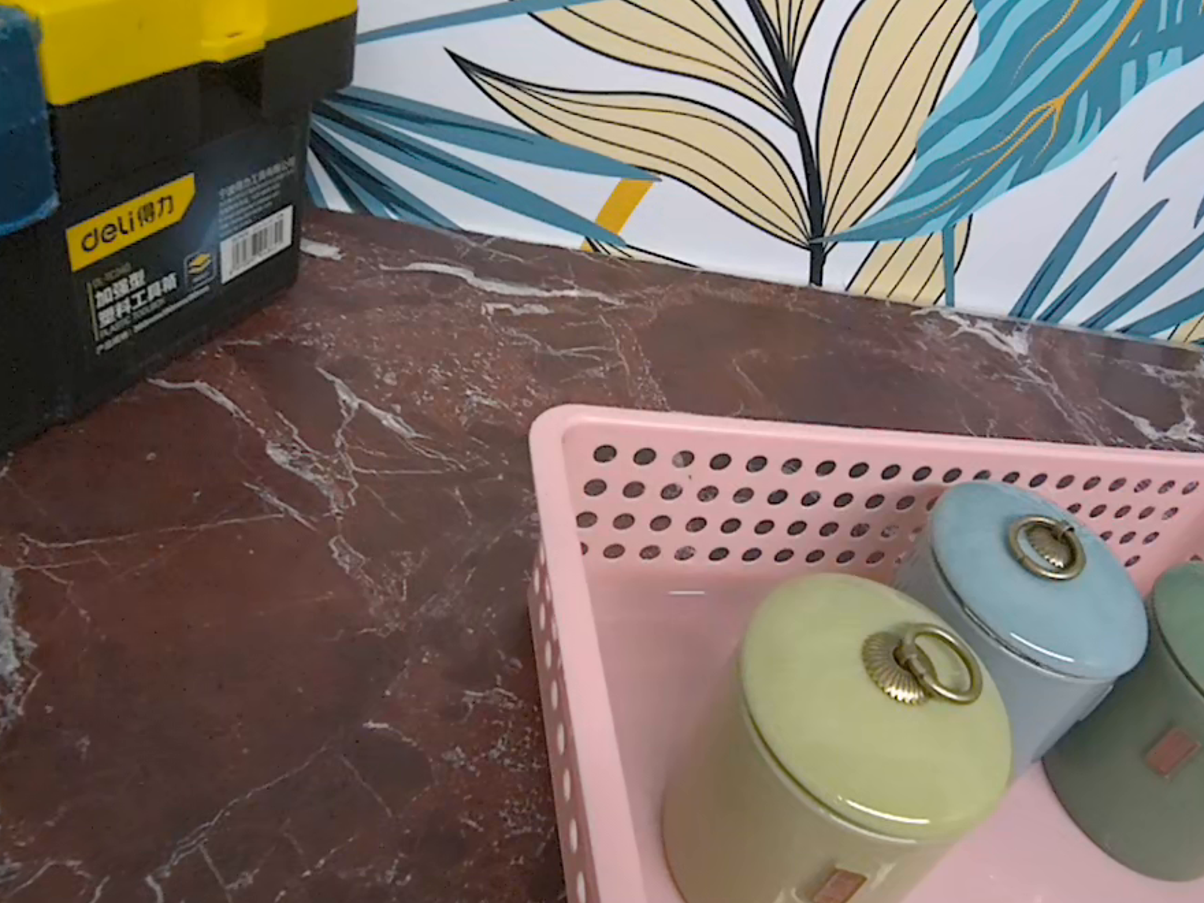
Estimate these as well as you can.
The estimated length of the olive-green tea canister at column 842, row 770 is 11.0 cm.
